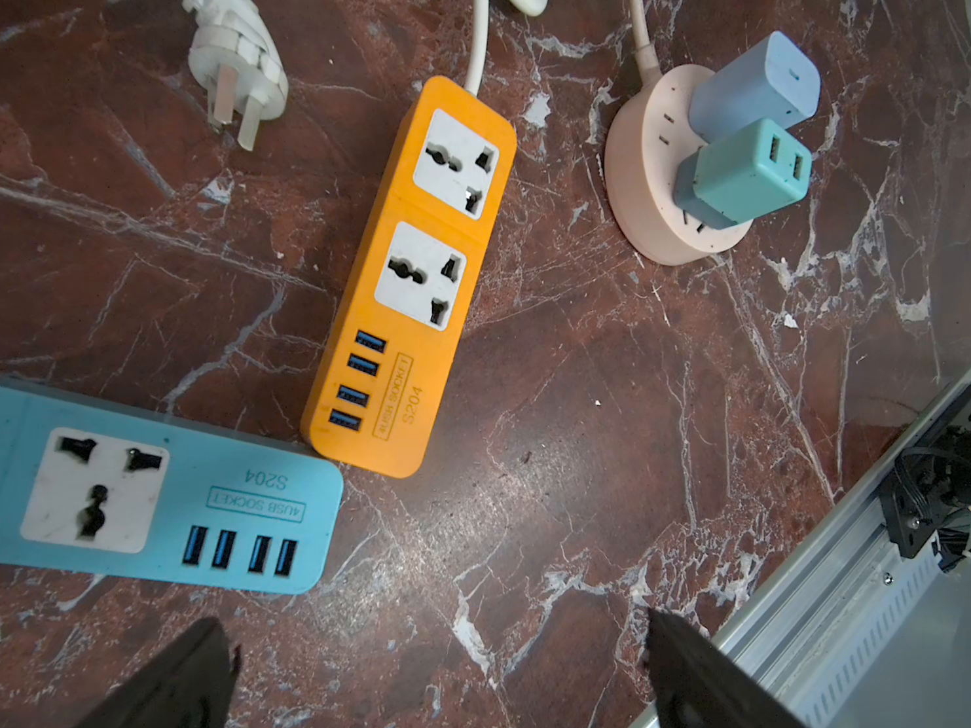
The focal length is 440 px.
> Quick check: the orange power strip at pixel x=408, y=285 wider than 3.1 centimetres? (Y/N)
Y
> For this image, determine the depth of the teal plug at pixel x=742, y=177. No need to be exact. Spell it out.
twenty-one centimetres
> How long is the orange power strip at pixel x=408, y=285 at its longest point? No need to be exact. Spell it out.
sixteen centimetres
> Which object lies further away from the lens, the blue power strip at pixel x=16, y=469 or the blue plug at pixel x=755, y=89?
the blue plug
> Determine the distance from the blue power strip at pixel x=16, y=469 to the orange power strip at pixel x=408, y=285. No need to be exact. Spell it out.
fourteen centimetres
